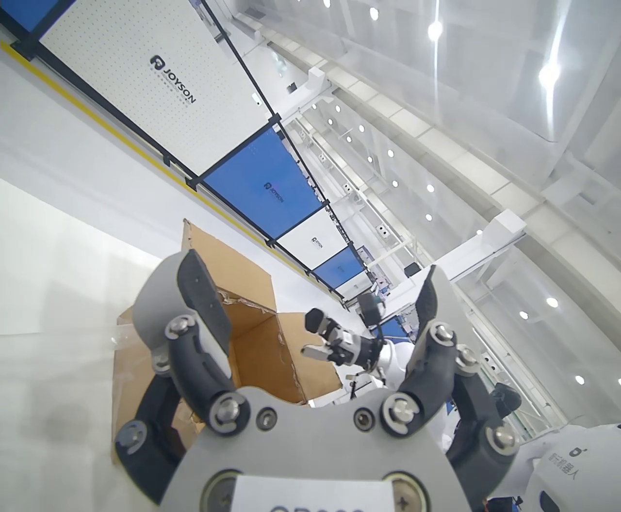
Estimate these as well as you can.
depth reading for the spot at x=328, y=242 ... 14.5 feet
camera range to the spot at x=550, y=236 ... 19.4 feet
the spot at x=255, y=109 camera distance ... 7.1 feet
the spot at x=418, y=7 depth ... 19.2 feet
